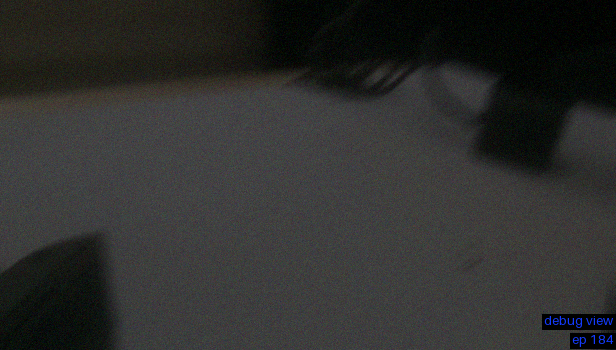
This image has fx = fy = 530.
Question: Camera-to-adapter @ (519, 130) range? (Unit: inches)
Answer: Around 16.0 inches.

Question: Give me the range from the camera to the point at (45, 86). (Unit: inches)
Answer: Around 57.5 inches.

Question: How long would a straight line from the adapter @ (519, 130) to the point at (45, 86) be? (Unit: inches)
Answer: Around 54.6 inches.

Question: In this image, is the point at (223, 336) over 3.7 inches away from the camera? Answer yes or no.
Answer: Yes.

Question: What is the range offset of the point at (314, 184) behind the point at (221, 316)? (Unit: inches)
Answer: Around 5.1 inches.

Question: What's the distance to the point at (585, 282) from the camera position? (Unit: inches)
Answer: Around 11.0 inches.

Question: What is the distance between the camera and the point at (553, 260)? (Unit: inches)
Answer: Around 11.7 inches.

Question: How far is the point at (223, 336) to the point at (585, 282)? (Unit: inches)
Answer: Around 7.7 inches.

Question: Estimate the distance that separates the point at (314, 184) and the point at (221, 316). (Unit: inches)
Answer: Around 5.7 inches.

